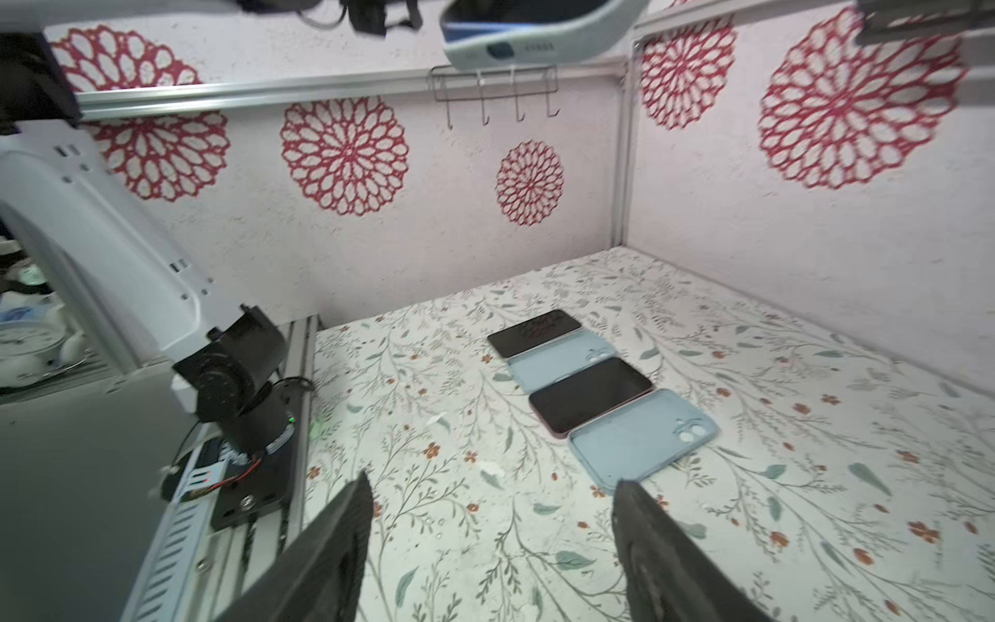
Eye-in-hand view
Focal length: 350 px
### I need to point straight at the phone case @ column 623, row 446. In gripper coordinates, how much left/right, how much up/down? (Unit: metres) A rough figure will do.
0.14 metres right and 0.20 metres down

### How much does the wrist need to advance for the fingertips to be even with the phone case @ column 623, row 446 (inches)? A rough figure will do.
8 inches

